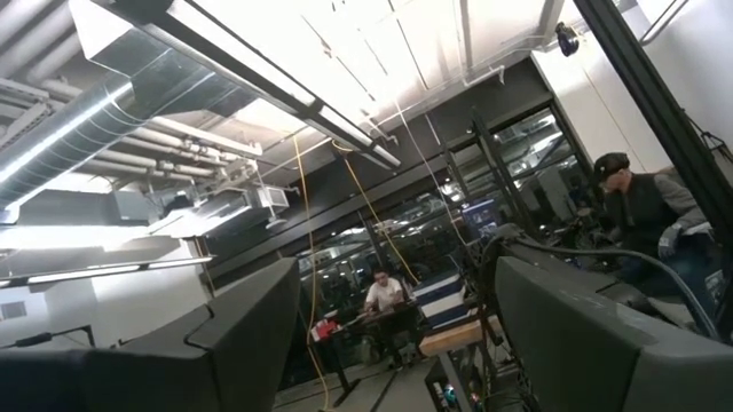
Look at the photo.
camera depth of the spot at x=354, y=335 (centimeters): 452
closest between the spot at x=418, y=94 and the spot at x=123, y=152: spot at x=123, y=152
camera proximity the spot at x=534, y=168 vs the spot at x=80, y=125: spot at x=80, y=125
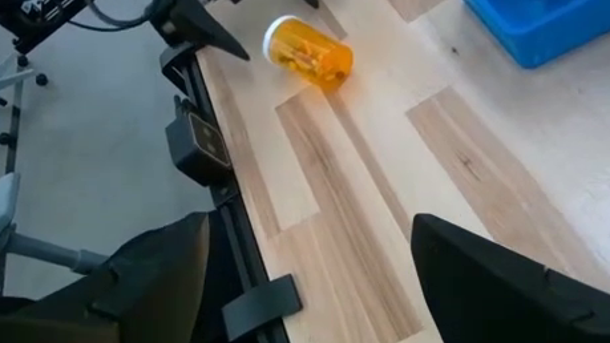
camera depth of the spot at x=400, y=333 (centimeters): 26
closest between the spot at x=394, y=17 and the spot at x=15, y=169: spot at x=394, y=17
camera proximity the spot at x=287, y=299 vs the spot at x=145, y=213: spot at x=287, y=299
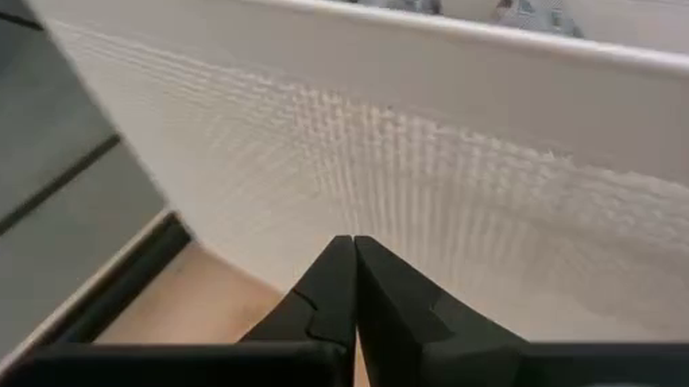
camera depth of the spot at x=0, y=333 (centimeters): 133
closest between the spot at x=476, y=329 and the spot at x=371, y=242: spot at x=476, y=329
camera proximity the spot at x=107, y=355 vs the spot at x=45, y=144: spot at x=107, y=355
